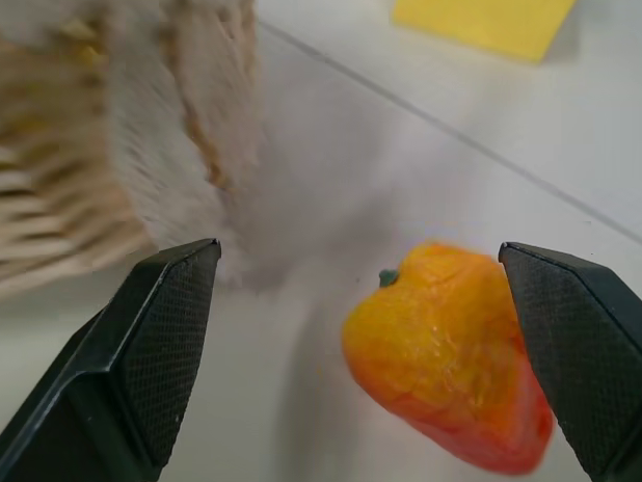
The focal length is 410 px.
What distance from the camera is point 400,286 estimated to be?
11.8 centimetres

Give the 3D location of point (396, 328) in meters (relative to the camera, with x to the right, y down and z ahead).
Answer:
(0.020, 0.023, 0.108)

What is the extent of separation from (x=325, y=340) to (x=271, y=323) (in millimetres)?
19

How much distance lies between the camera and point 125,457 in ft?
0.201

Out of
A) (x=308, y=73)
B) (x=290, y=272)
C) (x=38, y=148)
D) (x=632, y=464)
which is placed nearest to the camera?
(x=632, y=464)

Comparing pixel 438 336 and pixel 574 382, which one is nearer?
pixel 574 382

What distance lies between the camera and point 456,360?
101mm

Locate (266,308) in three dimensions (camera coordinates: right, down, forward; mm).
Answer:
(-19, 23, 143)

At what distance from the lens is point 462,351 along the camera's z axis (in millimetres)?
103

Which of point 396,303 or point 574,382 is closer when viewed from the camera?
point 574,382

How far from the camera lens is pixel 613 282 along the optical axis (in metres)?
0.070

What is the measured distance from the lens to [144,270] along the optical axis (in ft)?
0.240

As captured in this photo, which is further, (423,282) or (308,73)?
(308,73)

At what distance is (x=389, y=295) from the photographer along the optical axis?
0.384 feet

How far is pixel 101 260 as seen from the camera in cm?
11.9

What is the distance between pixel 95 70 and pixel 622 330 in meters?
0.108

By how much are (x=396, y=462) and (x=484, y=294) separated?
5.7cm

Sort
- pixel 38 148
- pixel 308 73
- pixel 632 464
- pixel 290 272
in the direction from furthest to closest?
1. pixel 308 73
2. pixel 290 272
3. pixel 38 148
4. pixel 632 464

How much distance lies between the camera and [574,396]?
7.2 centimetres

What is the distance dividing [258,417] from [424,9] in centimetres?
26.2

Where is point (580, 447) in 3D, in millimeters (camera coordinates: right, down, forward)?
(45, 36, 71)

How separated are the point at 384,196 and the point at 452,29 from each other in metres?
0.155

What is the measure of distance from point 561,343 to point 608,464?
0.066 feet
